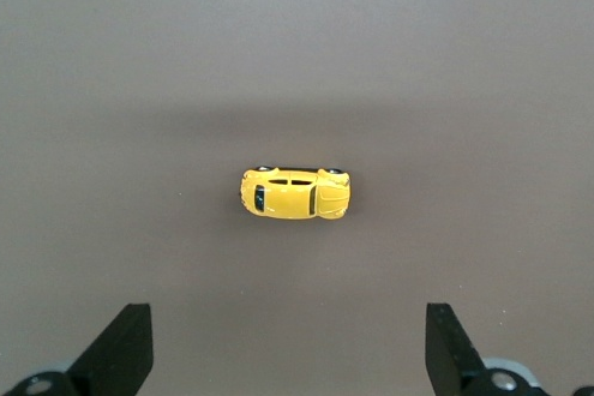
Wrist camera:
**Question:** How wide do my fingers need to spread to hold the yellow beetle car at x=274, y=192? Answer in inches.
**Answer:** 1.8 in

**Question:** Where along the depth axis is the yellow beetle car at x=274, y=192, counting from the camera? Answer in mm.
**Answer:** 417 mm

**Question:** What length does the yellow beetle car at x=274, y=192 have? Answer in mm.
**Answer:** 102 mm

